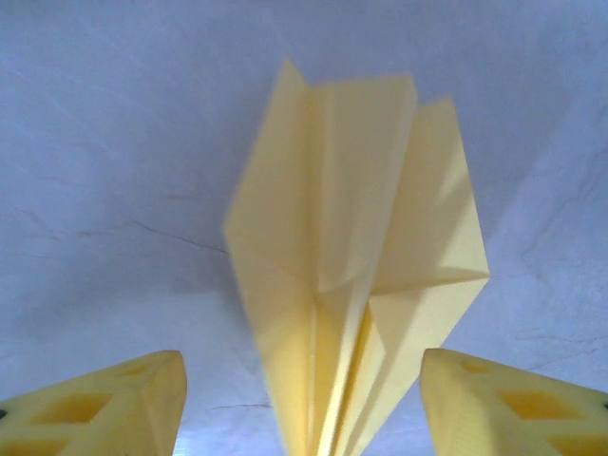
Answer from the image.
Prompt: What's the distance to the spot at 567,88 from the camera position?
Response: 215 millimeters.

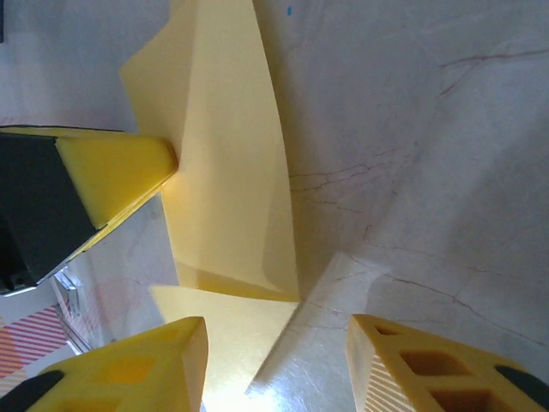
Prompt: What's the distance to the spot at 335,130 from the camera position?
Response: 85 millimeters.

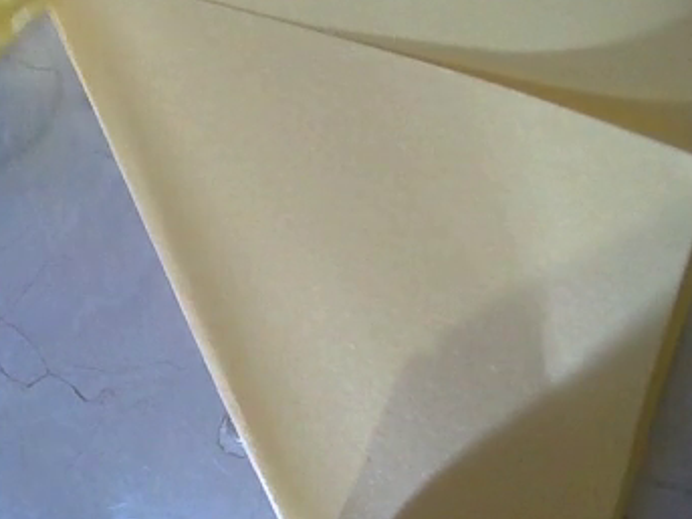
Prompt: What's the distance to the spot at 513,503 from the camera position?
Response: 73 millimeters.

